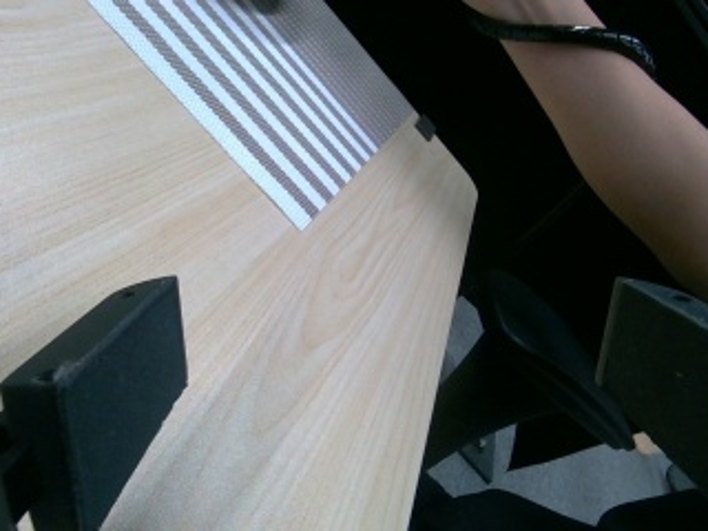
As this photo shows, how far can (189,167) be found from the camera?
191 mm

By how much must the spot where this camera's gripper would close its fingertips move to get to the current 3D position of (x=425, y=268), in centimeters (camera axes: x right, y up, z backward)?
(3.6, 0.5, -18.5)

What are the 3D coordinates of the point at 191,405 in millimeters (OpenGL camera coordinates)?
(-47, -40, -137)

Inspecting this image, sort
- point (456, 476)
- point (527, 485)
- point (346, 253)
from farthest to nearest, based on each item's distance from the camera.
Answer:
1. point (527, 485)
2. point (456, 476)
3. point (346, 253)

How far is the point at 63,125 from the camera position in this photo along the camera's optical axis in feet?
0.52

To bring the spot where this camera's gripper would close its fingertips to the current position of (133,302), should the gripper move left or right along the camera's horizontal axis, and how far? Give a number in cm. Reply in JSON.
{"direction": "left", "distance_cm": 4.5}

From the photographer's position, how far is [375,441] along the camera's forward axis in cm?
18.3

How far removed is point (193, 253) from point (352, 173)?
0.15 metres

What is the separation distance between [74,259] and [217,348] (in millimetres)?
49

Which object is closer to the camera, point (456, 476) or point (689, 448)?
point (689, 448)

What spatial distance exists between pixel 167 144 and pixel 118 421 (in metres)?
0.14

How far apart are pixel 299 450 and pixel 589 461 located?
2055mm

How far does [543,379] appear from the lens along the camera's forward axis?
0.40 m

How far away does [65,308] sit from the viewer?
0.13 meters

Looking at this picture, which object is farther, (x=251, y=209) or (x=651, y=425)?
(x=251, y=209)

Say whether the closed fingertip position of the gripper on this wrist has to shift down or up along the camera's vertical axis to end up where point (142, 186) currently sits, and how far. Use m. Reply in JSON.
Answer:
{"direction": "up", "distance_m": 0.035}

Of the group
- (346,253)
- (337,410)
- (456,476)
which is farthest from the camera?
(456,476)

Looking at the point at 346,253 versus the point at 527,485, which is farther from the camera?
the point at 527,485

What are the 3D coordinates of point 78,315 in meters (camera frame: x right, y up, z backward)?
(-0.074, -0.013, -0.127)

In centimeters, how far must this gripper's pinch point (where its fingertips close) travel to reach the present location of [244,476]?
7.1

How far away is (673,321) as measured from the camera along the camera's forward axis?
80 mm

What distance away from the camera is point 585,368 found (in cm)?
41.8

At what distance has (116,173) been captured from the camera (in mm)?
162

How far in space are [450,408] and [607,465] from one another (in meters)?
1.87

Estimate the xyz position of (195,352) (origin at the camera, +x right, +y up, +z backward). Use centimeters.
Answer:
(-4.9, -2.7, -14.8)

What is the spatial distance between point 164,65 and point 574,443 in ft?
4.15

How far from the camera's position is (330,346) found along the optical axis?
195mm
